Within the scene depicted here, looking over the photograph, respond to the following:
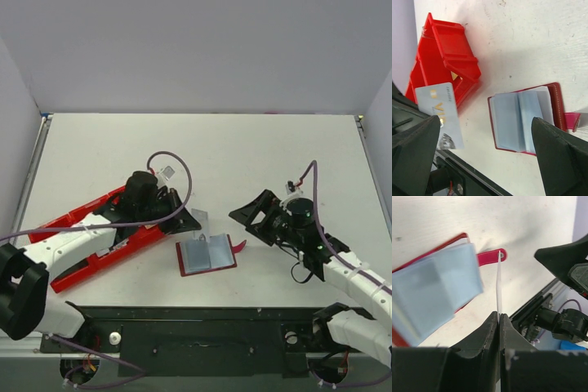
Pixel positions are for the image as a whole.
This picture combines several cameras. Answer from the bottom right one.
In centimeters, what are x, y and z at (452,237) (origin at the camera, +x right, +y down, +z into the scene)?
(-5.2, -7.8, 25.0)

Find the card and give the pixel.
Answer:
(499, 288)

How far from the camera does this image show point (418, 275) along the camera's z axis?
0.708ft

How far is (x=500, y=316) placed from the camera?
0.440 feet

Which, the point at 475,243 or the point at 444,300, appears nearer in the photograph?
the point at 444,300

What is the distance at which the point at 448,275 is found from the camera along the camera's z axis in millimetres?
249

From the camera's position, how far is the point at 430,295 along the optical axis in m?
0.234

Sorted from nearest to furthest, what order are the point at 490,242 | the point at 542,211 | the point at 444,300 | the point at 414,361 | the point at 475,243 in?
the point at 414,361 < the point at 444,300 < the point at 475,243 < the point at 490,242 < the point at 542,211

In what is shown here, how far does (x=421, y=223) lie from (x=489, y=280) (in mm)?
153

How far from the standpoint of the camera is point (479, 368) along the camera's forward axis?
55 millimetres

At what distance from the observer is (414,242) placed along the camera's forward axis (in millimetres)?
215

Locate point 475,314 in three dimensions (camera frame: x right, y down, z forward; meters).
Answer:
(-0.025, 0.039, 0.331)

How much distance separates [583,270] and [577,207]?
546mm

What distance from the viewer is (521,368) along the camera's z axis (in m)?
0.030

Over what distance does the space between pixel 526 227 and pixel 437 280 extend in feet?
0.788

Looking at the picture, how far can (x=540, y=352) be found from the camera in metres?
0.032

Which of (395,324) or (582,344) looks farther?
(582,344)

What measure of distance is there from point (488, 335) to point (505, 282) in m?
0.284
